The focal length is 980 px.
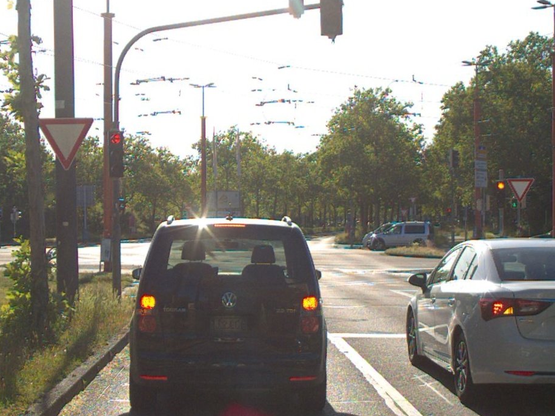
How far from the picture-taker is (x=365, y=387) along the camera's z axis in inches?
385

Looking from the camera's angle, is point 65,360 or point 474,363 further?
point 65,360

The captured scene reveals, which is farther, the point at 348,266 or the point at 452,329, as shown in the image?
the point at 348,266

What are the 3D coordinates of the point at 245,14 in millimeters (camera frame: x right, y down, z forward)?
(-577, -3307, 17554)

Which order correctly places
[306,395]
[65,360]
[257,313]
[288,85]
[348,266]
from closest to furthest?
[257,313] → [306,395] → [65,360] → [288,85] → [348,266]

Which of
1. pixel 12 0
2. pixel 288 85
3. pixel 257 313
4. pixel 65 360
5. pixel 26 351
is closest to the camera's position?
pixel 257 313

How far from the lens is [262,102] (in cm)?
3064

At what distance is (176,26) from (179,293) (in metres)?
10.7

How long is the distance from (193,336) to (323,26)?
9.90m

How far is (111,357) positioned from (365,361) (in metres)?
3.02

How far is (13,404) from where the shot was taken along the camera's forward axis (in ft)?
24.9

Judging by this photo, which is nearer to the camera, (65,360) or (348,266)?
(65,360)

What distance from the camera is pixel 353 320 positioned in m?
17.4

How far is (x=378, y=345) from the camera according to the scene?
13531 millimetres

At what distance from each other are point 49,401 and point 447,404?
3.48 meters

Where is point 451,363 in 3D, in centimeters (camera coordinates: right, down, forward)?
(175, 150, 991)

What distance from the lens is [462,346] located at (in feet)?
30.9

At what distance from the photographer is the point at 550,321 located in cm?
829

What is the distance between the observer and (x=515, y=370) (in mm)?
8240

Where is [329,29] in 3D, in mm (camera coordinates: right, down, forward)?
(898, -2926, 17007)

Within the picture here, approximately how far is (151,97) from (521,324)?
1310 inches

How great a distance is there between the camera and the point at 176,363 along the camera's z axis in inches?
310

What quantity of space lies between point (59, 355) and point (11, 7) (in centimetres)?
456
